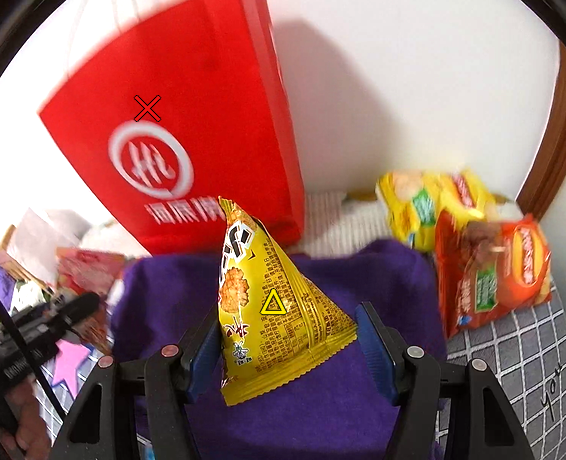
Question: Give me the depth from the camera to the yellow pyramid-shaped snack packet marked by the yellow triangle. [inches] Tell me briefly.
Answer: Roughly 3.5 inches.

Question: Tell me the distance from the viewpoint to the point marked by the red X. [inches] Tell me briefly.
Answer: It's about 5.2 inches away.

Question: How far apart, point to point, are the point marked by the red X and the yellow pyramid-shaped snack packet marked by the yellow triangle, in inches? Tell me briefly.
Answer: I get 6.2 inches.

